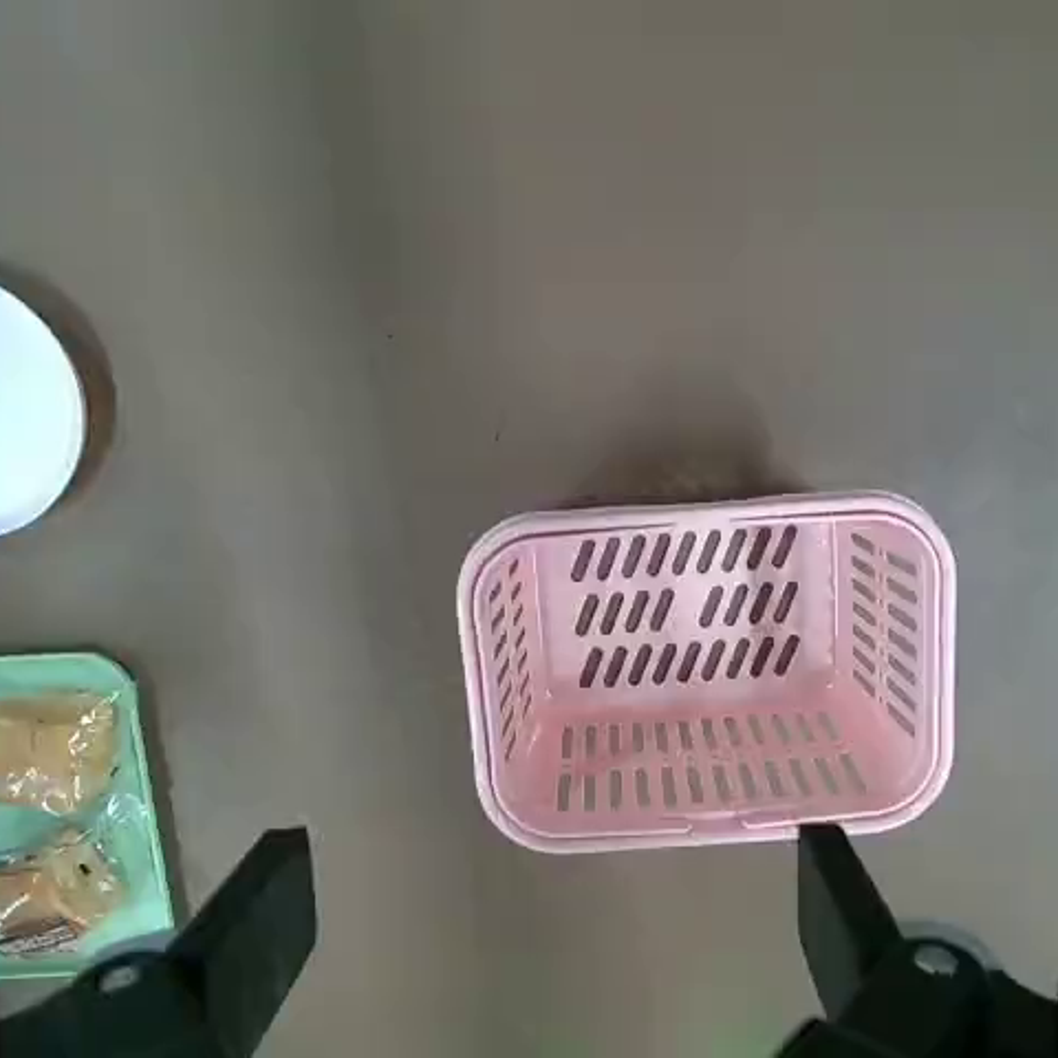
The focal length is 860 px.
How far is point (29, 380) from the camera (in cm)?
58.3
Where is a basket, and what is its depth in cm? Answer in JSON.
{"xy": [706, 673], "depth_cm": 62.7}
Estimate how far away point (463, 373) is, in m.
0.587
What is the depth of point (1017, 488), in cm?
60.0
